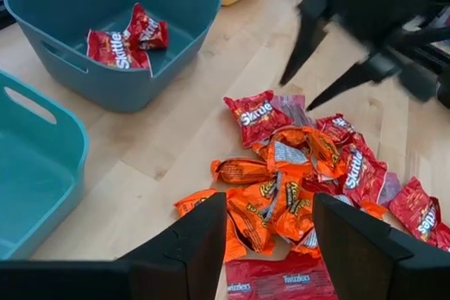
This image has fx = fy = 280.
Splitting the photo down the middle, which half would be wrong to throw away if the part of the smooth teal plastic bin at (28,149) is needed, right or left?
left
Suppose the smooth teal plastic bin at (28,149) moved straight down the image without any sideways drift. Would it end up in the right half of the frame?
no
